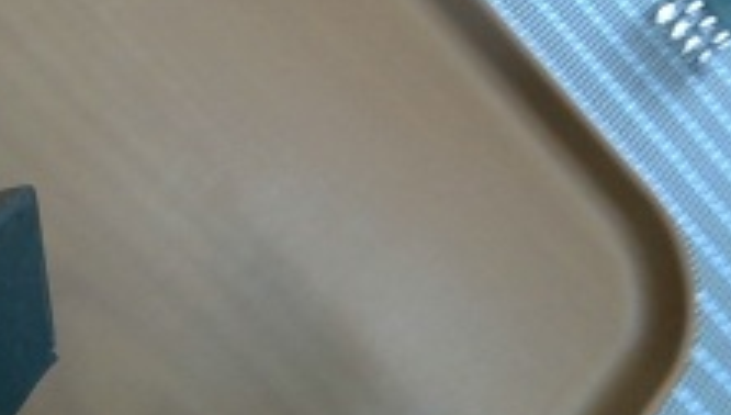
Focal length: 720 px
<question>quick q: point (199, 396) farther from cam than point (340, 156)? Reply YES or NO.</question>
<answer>NO</answer>
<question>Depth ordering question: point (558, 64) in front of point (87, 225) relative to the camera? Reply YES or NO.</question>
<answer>NO</answer>
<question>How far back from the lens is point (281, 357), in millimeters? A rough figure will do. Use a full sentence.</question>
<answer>The estimated depth of point (281, 357) from the camera is 152mm.</answer>
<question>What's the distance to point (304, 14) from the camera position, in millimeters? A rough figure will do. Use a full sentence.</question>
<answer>The distance from the camera to point (304, 14) comes out to 174mm.</answer>
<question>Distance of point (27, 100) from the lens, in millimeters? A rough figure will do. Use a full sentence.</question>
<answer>The camera sees point (27, 100) at a depth of 147mm.</answer>
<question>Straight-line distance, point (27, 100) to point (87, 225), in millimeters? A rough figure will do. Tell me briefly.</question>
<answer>Straight-line distance, point (27, 100) to point (87, 225): 30mm.</answer>
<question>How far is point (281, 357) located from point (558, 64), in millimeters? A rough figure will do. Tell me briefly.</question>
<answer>Straight-line distance, point (281, 357) to point (558, 64): 111mm.</answer>
